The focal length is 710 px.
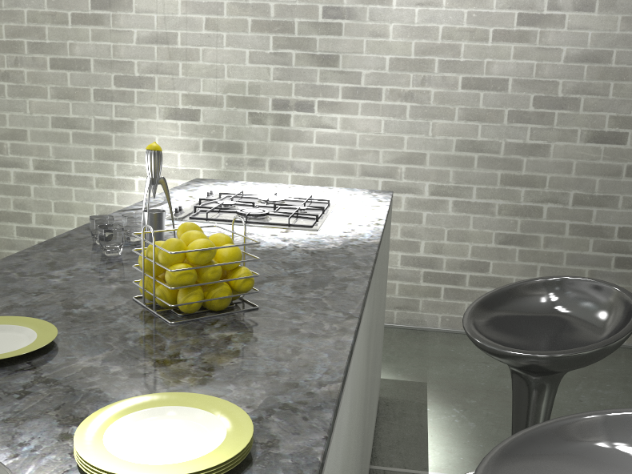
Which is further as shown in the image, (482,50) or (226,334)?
(482,50)

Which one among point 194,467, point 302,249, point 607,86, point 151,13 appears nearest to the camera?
point 194,467

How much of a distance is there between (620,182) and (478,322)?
243 cm

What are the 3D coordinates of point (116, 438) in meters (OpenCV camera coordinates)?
(-0.25, 0.25, 0.88)

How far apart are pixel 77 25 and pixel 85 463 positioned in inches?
153

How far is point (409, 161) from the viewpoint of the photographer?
13.4 feet

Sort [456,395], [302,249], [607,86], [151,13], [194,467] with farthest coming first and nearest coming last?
[151,13] → [607,86] → [456,395] → [302,249] → [194,467]

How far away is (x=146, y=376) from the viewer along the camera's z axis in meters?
1.11

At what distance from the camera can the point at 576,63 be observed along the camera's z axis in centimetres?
385

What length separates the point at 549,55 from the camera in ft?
12.7

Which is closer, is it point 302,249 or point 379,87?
point 302,249

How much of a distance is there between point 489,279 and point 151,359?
3.26 m

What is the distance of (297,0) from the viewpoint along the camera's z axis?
3991 mm

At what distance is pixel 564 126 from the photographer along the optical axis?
3922 mm

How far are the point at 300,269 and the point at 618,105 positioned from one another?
2807 millimetres

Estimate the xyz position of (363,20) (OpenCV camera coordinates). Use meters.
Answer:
(0.27, -1.21, 3.96)

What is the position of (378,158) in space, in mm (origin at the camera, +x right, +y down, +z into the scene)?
(364, -452, 4107)

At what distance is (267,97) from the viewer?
4127mm

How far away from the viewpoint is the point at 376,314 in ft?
7.42

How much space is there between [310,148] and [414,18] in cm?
93

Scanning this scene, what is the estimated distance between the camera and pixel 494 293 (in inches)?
81.0

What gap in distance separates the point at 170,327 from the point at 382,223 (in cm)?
119
